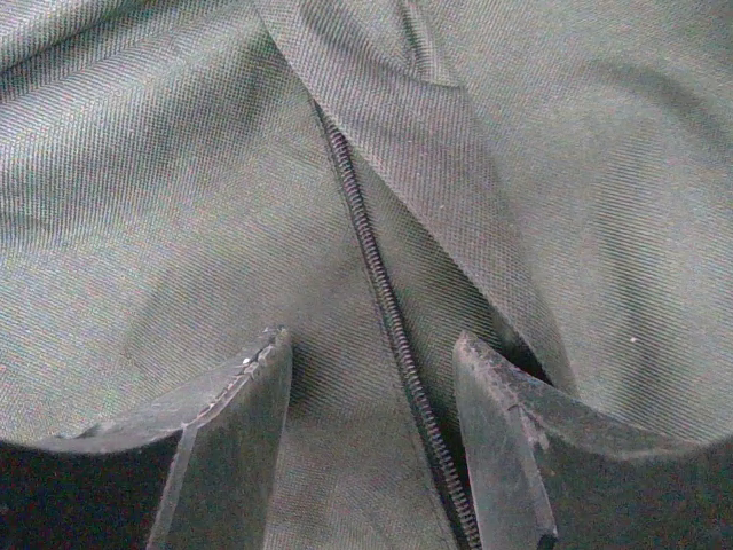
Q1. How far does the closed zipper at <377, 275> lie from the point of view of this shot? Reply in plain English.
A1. Measured from the camera, the closed zipper at <377, 275> is 6.0 inches away.

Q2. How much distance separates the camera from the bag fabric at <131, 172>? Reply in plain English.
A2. The distance from the camera to the bag fabric at <131, 172> is 6.2 inches.

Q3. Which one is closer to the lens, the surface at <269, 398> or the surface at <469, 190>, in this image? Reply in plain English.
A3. Between the surface at <269, 398> and the surface at <469, 190>, the one more in the foreground is the surface at <269, 398>.

